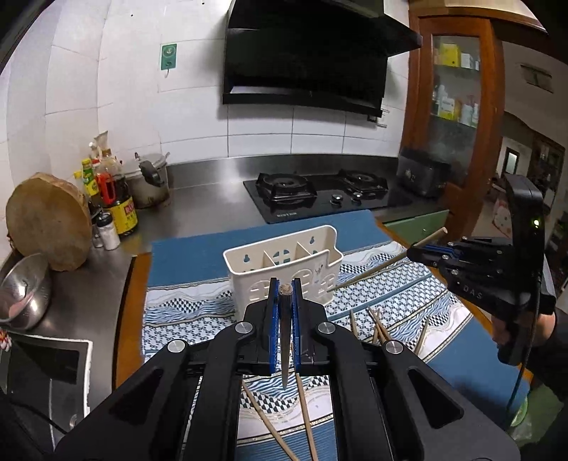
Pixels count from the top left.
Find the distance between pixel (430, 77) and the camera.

940 millimeters

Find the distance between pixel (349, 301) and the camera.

415 millimeters

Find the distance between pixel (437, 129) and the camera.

1073 millimeters

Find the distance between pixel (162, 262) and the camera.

474 millimeters

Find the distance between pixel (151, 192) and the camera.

730 millimeters

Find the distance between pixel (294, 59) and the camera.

779 millimeters

